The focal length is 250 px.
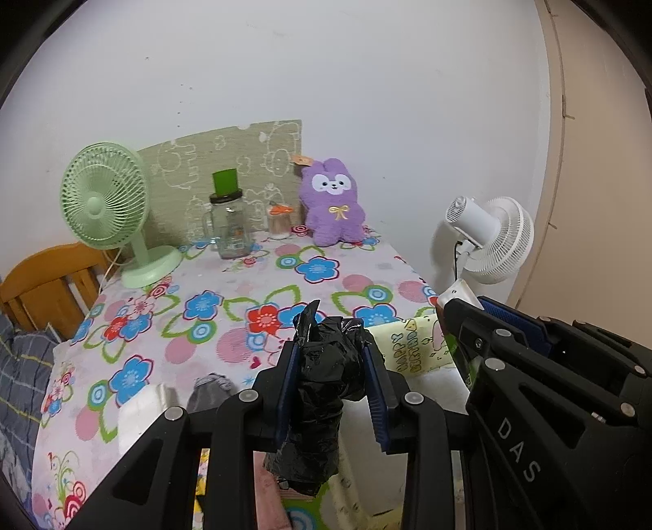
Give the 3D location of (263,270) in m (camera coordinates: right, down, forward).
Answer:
(-0.125, -0.028, 0.472)

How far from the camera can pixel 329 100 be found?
49.8 cm

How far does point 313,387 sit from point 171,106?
2.180 feet

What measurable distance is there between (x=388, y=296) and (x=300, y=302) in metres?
0.142

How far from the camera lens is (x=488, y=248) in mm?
622

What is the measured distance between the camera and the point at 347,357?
108 mm

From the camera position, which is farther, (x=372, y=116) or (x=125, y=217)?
(x=372, y=116)

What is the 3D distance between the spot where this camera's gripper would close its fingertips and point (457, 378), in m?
0.208

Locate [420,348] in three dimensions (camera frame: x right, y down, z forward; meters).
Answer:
(0.089, 0.062, 0.228)

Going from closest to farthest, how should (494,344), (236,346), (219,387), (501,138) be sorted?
(494,344), (219,387), (236,346), (501,138)

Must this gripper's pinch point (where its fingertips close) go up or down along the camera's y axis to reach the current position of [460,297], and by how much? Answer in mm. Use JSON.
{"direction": "up", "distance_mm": 28}

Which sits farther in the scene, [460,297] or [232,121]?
[232,121]

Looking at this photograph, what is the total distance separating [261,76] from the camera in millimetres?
421

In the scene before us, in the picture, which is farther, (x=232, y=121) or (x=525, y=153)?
(x=525, y=153)

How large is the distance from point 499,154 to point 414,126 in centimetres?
40.1

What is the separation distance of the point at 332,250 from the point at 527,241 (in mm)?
537

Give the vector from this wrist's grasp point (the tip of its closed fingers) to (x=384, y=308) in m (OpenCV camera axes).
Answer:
(0.086, 0.001, 0.246)

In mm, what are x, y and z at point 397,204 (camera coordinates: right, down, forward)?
(206, -241, 706)

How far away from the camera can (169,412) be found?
0.204ft

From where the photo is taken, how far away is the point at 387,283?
16.99 inches

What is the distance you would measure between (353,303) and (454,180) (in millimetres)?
617

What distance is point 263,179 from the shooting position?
575 millimetres

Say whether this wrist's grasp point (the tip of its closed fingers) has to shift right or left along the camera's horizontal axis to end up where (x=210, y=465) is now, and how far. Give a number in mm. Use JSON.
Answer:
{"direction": "left", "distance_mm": 29}

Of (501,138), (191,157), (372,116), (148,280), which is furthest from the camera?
(501,138)

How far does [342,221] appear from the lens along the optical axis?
1.745 feet

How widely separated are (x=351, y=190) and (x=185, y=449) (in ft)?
1.866

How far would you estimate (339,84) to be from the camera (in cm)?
47.5
